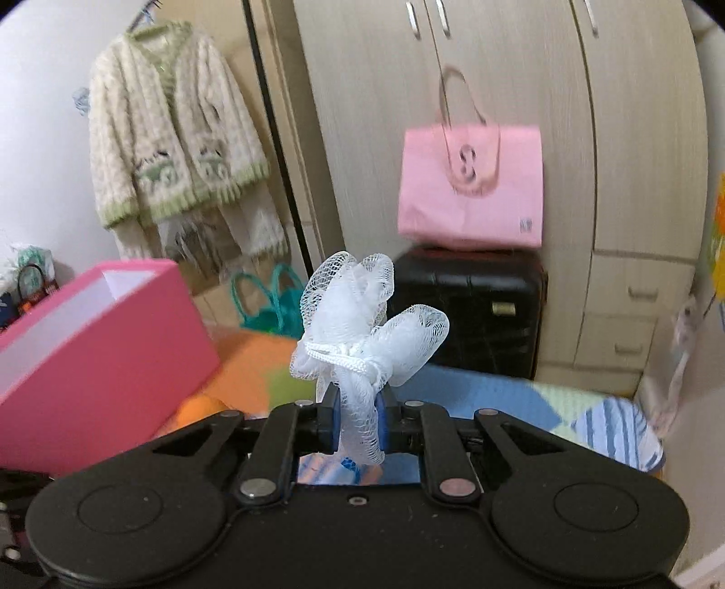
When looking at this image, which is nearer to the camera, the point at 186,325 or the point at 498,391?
the point at 498,391

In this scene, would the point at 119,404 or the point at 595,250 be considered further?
the point at 595,250

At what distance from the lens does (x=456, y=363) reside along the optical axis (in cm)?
73.1

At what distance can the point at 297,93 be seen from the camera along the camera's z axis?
92.6 centimetres

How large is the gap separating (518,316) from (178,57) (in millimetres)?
1160

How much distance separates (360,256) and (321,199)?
0.29m

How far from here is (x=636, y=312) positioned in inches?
27.05

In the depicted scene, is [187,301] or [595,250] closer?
[187,301]

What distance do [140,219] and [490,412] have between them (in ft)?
3.29

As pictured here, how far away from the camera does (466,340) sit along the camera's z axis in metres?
0.69

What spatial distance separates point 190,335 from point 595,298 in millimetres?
905

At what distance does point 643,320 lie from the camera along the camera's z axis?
0.69 meters

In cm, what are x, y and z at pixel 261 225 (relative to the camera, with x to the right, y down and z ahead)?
(-33.5, -31.0, 112.9)

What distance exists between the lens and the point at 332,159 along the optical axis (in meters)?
0.85

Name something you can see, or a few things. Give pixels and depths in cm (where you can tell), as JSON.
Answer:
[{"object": "pink box", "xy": [104, 344], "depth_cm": 18.7}, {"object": "white mesh bath pouf", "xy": [367, 326]}, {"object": "black suitcase", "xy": [471, 308], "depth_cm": 65.6}, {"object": "pink tote bag", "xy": [471, 186], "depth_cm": 63.0}]

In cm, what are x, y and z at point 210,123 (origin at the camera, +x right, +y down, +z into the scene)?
(-45.4, -58.8, 85.3)

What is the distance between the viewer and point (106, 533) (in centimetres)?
3.5

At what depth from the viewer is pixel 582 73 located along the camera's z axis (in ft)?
1.54
